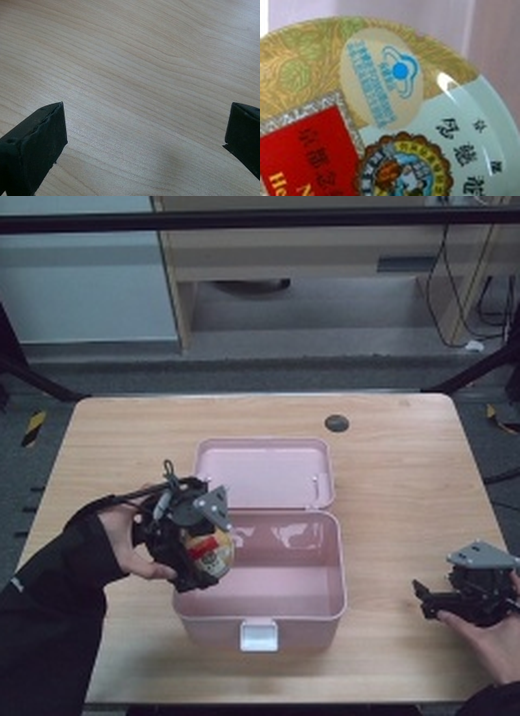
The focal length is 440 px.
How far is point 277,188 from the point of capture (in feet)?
0.22

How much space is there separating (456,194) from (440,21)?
205 mm

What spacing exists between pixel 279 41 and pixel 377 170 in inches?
1.05

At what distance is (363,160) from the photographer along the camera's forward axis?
71 mm

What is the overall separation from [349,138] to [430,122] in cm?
1.3

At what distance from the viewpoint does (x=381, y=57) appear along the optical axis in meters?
0.07

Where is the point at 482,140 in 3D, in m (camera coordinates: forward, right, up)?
(0.076, 0.015, -0.007)

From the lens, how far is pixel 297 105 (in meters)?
0.07

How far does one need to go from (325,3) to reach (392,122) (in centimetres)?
20.3

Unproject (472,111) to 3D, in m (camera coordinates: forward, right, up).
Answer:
(0.076, 0.013, -0.003)

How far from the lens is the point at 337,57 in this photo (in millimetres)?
72

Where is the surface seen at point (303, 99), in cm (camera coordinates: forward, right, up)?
(7.0, -1.4, 0.0)

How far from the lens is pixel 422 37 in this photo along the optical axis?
0.248 ft

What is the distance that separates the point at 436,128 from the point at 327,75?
2.0cm

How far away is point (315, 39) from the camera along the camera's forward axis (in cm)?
7.2

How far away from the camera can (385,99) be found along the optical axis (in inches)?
2.86

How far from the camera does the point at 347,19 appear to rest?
0.242ft
